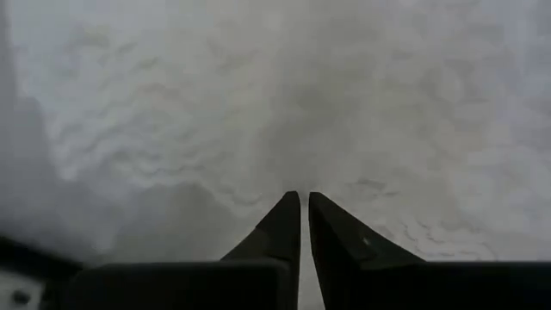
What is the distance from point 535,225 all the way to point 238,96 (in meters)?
0.18

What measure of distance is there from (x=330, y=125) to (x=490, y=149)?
85 mm

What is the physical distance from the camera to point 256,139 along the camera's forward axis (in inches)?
5.38

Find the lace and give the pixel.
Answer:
(300,197)

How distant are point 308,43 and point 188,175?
86mm

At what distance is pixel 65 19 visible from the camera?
118 millimetres

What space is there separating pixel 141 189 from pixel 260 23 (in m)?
0.10

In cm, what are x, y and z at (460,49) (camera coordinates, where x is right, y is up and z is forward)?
(8.3, 4.9, 12.6)

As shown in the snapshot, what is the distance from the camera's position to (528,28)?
0.12m

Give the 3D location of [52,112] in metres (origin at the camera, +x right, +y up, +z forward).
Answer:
(-0.108, 0.022, 0.132)

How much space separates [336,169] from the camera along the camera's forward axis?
14.3 centimetres

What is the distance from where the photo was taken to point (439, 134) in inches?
5.44

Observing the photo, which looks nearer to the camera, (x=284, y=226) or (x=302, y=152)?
(x=284, y=226)

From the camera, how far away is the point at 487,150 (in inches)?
5.58

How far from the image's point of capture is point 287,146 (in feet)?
0.45

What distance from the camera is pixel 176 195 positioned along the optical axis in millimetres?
146

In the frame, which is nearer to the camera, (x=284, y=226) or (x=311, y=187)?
(x=284, y=226)
